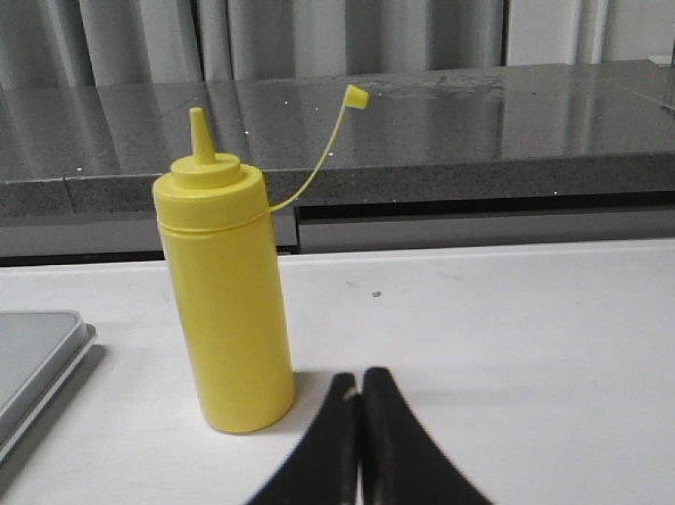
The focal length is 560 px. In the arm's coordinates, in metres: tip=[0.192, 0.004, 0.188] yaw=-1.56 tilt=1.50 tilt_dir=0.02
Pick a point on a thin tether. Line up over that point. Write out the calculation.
Thin tether: at (355, 99)
Going straight down, the gripper lands: below the picture
Gap right in the picture ≈ -0.005 m
Gap up in the picture ≈ 0.206 m
Picture right, in the arm's axes = (cos(yaw), sin(yaw)) = (cos(-1.56), sin(-1.56)) = (0.011, -1.000)
Picture up, in the arm's axes = (-sin(yaw), cos(yaw)) = (1.000, 0.011)
Move = gap right × picture right + gap up × picture up = -0.005 × (0.011, -1.000) + 0.206 × (1.000, 0.011) = (0.206, 0.007) m
New position = tip + move = (0.192, 0.004) + (0.206, 0.007) = (0.398, 0.011) m
Length of the move = √(0.206² + 0.007²) = 0.206 m
Lined up to begin with (within 0.02 m)? 0.206 ≥ 0.02, so no
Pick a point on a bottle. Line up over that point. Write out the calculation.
Bottle: at (229, 308)
Going straight down, the gripper lands: below the picture
Gap right in the picture ≈ -0.085 m
Gap up in the picture ≈ 0.186 m
Picture right, in the arm's axes = (cos(yaw), sin(yaw)) = (cos(-1.56), sin(-1.56)) = (0.011, -1.000)
Picture up, in the arm's axes = (-sin(yaw), cos(yaw)) = (1.000, 0.011)
Move = gap right × picture right + gap up × picture up = -0.085 × (0.011, -1.000) + 0.186 × (1.000, 0.011) = (0.185, 0.087) m
New position = tip + move = (0.192, 0.004) + (0.185, 0.087) = (0.377, 0.091) m
Length of the move = √(0.185² + 0.087²) = 0.204 m
Lined up to begin with (within 0.02 m)? 0.204 ≥ 0.02, so no
